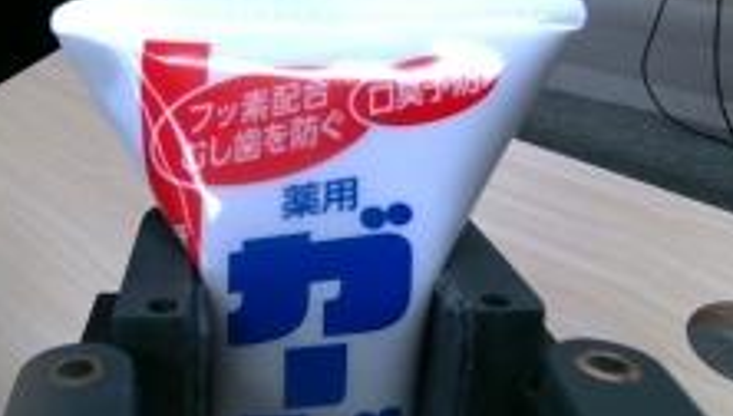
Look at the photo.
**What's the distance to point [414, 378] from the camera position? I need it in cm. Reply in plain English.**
Along the camera's viewing axis, point [414, 378] is 9.1cm out.

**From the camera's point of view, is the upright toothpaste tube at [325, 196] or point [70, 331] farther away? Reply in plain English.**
Ranking point [70, 331] and the upright toothpaste tube at [325, 196] by depth, the farther comes out as point [70, 331].

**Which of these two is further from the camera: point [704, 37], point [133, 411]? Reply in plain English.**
Looking at point [704, 37] and point [133, 411], the one further back is point [704, 37].

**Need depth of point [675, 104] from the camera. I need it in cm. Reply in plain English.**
Point [675, 104] lies at roughly 162.0cm from the camera.

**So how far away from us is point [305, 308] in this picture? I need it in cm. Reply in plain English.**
The camera depth at point [305, 308] is 8.3cm.

